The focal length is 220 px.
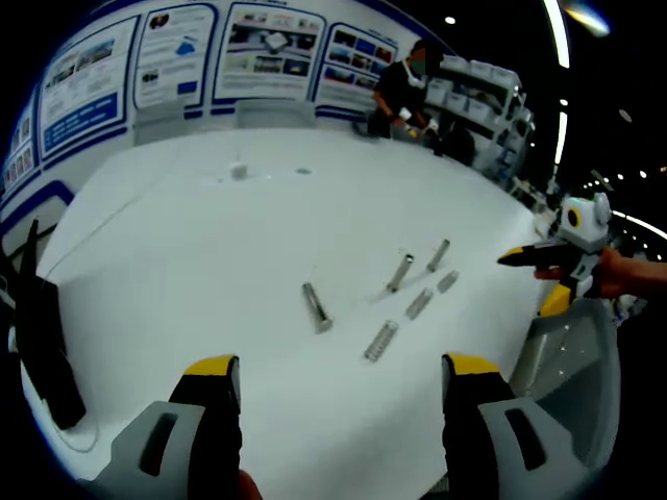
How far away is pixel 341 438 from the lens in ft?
0.466

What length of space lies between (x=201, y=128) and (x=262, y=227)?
1.951m

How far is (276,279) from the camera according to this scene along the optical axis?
0.853 feet

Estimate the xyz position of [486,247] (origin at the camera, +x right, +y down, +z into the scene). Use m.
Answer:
(0.372, -0.020, 0.463)

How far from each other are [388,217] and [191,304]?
0.379 metres

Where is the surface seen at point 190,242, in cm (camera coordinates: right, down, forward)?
(-21.2, -1.9, 26.8)

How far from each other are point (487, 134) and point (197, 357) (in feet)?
10.108

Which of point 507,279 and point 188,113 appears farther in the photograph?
point 188,113

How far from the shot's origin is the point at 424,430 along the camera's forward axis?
0.152 metres

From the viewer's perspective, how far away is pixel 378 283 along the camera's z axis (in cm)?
29.3

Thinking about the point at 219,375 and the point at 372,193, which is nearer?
the point at 219,375

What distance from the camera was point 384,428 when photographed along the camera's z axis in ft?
0.501

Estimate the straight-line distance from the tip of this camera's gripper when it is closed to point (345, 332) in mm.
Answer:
114

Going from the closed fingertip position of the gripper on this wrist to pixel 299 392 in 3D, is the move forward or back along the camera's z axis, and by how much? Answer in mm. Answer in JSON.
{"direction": "forward", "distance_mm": 53}

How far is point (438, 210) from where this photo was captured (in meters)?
0.540

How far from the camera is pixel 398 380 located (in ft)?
0.634

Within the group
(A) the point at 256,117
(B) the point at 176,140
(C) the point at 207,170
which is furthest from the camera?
(A) the point at 256,117

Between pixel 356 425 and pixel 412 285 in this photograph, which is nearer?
pixel 356 425

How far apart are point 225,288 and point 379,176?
54.6cm

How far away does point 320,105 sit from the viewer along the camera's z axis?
1.968m

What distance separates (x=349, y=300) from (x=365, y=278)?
0.150ft

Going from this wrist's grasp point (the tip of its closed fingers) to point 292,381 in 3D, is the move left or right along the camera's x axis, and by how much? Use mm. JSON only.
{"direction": "left", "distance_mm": 44}

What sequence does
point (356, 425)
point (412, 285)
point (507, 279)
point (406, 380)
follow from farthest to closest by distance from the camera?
point (507, 279), point (412, 285), point (406, 380), point (356, 425)

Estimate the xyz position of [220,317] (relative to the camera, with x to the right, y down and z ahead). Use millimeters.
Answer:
(-123, 65, 204)

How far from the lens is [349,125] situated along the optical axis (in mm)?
2329

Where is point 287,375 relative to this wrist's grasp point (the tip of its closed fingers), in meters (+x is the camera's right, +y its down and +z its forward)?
(-0.049, 0.052, 0.063)

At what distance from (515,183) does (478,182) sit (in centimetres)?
441.3
